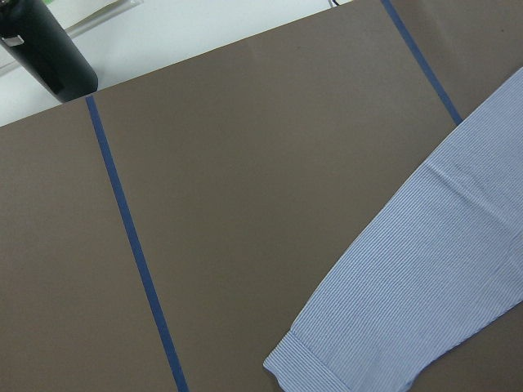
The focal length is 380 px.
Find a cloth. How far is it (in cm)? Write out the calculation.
Position in the image: (431, 273)
Opposite edges: (381, 210), (500, 315)
Apparent span = sqrt((500 - 381)^2 + (315 - 210)^2) = 159 px
Actual span: about 16.1 cm
Depth = focal length * actual span / apparent span = 380 * 16.1 / 159 = 38.5 cm
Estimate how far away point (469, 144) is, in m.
0.444
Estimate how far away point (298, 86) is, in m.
0.466
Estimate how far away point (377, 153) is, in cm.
44.3
